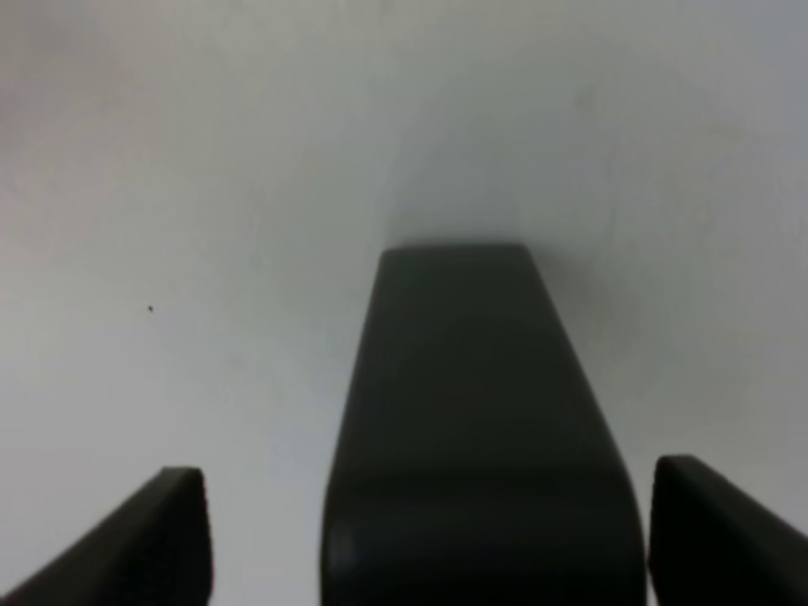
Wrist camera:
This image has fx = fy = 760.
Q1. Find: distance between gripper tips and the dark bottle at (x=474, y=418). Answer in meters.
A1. around 0.035 meters

